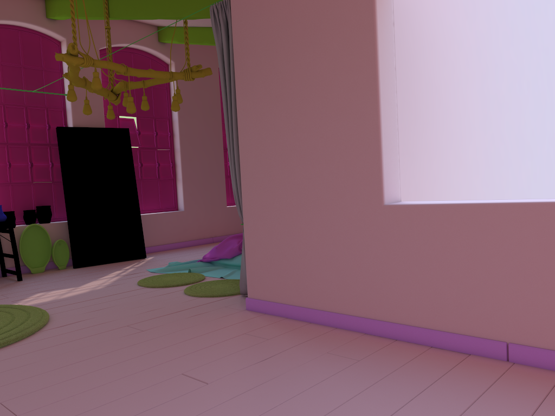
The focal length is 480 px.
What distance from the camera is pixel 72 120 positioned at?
25.2ft

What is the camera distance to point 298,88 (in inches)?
146

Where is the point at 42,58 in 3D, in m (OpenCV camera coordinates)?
(-3.68, -2.43, 7.53)

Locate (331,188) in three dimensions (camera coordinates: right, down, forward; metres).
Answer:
(0.40, -0.18, 3.57)

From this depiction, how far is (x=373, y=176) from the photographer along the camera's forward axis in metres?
3.32

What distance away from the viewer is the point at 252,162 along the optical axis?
4.12 m

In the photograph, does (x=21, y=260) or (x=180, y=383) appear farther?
(x=21, y=260)

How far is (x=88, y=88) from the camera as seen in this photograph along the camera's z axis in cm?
558

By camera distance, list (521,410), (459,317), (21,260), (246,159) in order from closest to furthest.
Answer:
(521,410) < (459,317) < (246,159) < (21,260)

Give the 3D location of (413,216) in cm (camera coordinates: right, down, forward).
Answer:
(89, 2, 314)

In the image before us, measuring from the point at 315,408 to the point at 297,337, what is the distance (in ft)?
3.64

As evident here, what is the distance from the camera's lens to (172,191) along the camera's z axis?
30.6 ft

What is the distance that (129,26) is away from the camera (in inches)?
331

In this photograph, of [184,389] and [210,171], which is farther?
[210,171]

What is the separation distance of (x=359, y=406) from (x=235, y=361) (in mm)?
958

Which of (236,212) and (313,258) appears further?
(236,212)

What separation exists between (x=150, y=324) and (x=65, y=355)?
80 cm

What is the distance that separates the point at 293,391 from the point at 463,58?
3498 mm

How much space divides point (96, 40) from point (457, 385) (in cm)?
771

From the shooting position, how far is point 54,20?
7.46m

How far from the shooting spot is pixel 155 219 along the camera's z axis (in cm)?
879

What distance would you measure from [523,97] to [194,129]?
19.2 ft

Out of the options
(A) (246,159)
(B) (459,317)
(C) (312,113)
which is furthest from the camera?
(A) (246,159)
